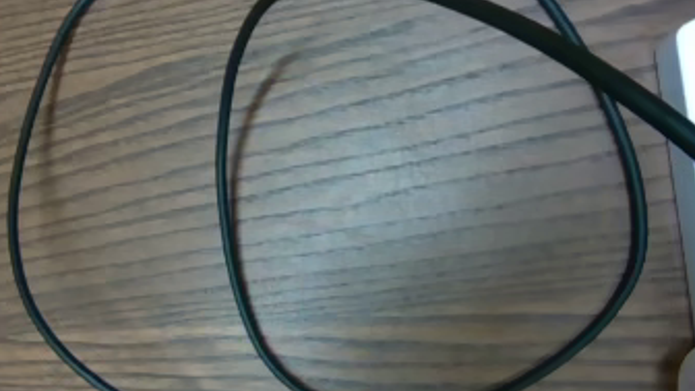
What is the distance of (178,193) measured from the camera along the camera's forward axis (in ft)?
0.97

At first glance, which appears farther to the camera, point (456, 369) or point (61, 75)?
point (61, 75)

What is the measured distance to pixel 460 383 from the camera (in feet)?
0.92

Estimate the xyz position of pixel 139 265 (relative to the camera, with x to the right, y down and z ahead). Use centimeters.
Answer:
(-9.5, 3.2, 29.7)

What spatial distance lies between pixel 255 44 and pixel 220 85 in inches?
0.92

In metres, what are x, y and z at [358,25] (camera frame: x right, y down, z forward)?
(0.003, -0.070, 0.291)

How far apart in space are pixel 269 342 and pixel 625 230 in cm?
14.7

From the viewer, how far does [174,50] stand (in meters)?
0.30

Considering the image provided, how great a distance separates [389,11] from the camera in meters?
0.29

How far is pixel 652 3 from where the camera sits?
279 mm

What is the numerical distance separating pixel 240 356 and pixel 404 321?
0.07m

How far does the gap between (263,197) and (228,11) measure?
3.28 inches

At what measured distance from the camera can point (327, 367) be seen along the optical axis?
285mm

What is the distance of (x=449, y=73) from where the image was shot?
286 millimetres

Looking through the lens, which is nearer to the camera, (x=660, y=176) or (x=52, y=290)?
(x=660, y=176)

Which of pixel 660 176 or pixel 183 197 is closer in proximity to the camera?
pixel 660 176

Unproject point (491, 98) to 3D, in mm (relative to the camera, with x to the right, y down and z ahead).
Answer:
(55, -38, 283)

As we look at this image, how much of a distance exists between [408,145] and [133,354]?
154 millimetres

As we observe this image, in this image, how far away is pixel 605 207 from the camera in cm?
27.7

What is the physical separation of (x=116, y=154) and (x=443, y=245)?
5.93 inches

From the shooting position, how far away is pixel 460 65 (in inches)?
11.23
